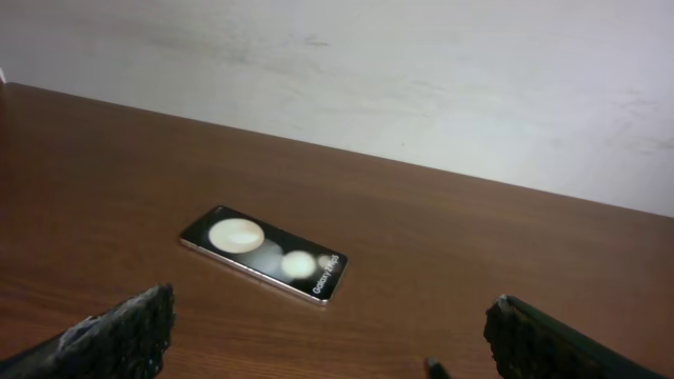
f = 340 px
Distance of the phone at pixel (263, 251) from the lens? The phone at pixel (263, 251) sits about 350 millimeters away.
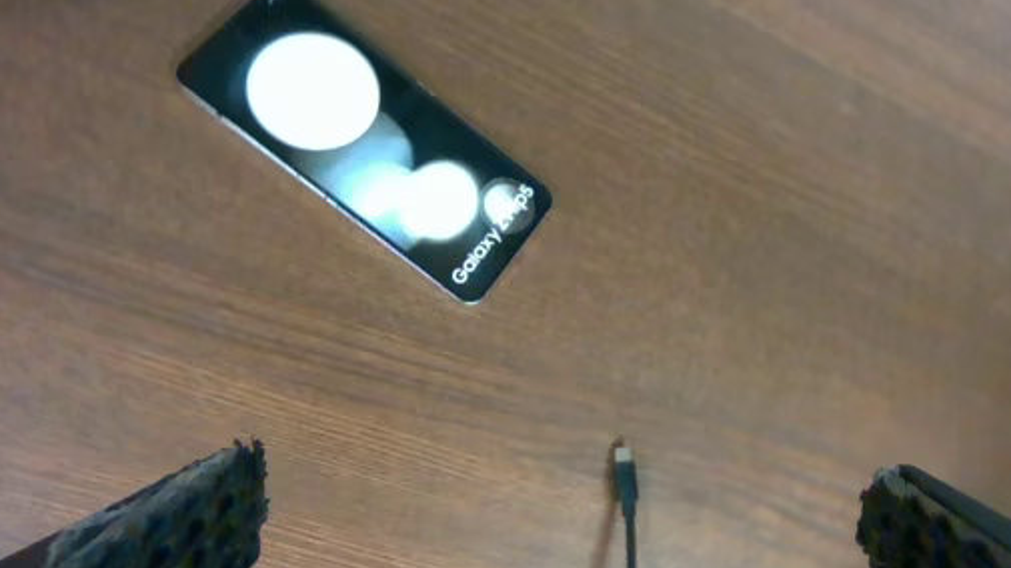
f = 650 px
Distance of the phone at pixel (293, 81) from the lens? The phone at pixel (293, 81) sits about 297 millimeters away.
